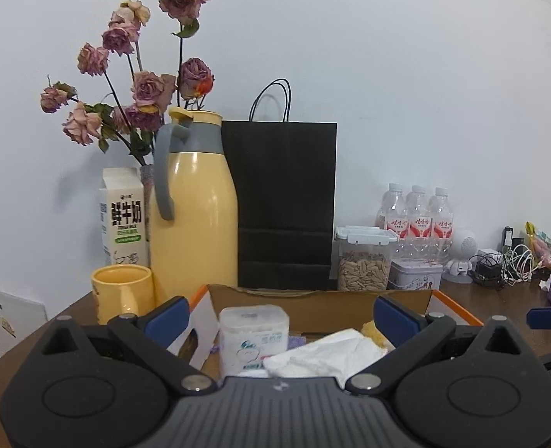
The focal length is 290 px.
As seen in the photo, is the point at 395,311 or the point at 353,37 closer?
the point at 395,311

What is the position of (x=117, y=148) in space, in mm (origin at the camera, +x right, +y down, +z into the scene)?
(-385, -184, 615)

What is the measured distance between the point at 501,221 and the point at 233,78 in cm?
82.1

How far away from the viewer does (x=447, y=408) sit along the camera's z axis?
43 mm

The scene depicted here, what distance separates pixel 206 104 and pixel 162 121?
0.611 ft

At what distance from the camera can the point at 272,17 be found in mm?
575

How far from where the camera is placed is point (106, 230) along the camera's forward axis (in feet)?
1.491

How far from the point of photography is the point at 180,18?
33.8 cm

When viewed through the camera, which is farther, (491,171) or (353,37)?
(491,171)

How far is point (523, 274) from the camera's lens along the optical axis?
56.4 centimetres

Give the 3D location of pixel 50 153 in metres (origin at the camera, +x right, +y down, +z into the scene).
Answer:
(-0.628, -0.198, 0.609)

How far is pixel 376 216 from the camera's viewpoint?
2.121 ft

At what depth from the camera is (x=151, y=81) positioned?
1.273ft

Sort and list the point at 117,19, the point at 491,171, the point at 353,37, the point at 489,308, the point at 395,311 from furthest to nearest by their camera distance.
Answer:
the point at 491,171 > the point at 353,37 > the point at 489,308 > the point at 117,19 > the point at 395,311

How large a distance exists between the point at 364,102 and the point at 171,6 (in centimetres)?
47.0

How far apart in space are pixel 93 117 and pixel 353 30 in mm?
610

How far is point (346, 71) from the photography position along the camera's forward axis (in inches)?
23.58

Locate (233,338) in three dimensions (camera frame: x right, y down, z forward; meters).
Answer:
(-0.038, 0.102, 0.242)

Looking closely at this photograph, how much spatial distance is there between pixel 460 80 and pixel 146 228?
84.4 centimetres

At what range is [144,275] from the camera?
411 millimetres

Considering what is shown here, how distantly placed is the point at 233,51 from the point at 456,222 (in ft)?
2.309

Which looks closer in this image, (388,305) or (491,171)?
(388,305)

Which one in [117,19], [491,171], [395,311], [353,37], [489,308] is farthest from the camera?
[491,171]
